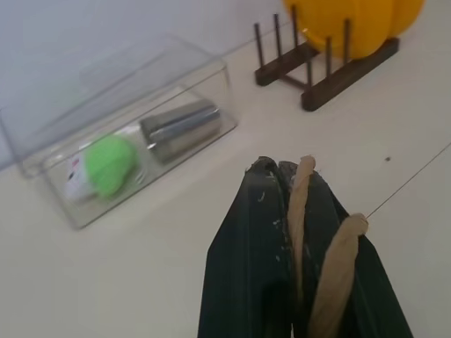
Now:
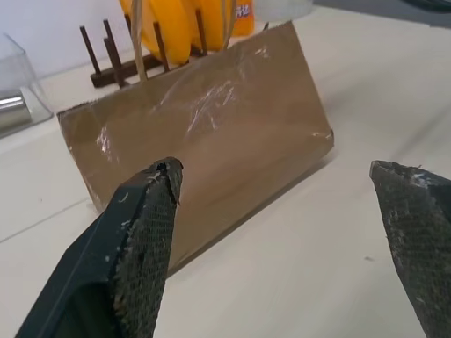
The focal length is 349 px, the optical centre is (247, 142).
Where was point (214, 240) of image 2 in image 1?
out of view
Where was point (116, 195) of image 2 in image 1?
on the gripper
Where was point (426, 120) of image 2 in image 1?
out of view
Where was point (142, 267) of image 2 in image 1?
on the gripper
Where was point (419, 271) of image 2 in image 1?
on the gripper
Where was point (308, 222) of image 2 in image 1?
out of view
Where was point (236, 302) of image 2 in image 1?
out of view
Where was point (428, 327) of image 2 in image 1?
on the gripper
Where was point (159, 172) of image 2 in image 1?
on the gripper
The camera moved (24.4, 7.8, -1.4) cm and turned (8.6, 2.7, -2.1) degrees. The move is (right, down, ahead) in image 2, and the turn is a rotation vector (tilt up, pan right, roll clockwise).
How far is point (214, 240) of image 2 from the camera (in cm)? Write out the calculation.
Same point in image 1: out of view, so can't triangulate
Estimated depth ≈ 27.6 cm
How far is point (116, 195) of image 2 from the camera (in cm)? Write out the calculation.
Same point in image 1: it moves with the camera, so can't triangulate
Estimated depth ≈ 7.6 cm
